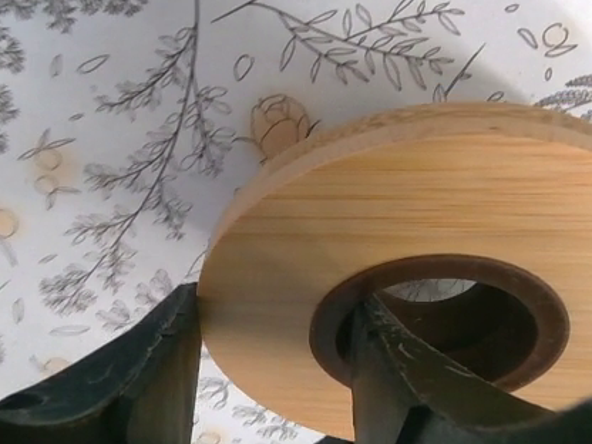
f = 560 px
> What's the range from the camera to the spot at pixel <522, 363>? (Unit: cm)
roughly 14.2 cm
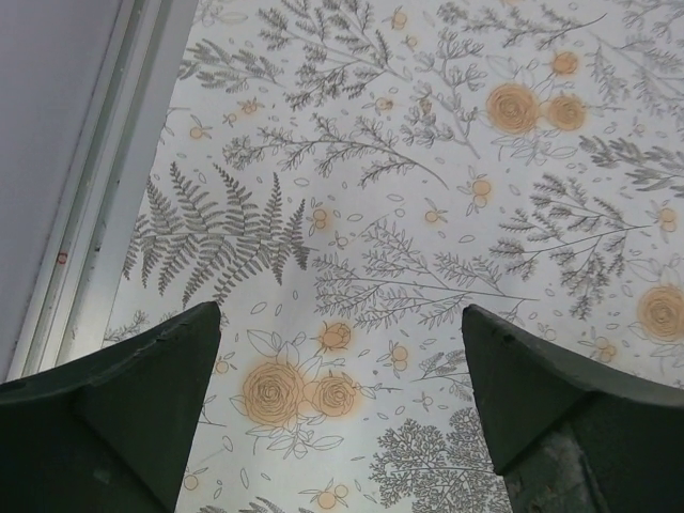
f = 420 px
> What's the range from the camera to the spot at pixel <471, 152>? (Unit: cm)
roughly 30.1 cm
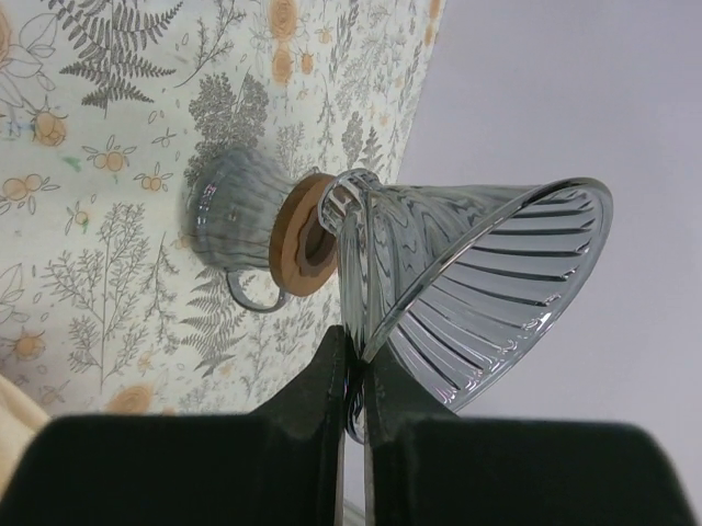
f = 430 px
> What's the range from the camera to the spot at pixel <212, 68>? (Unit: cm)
roughly 32.8 cm
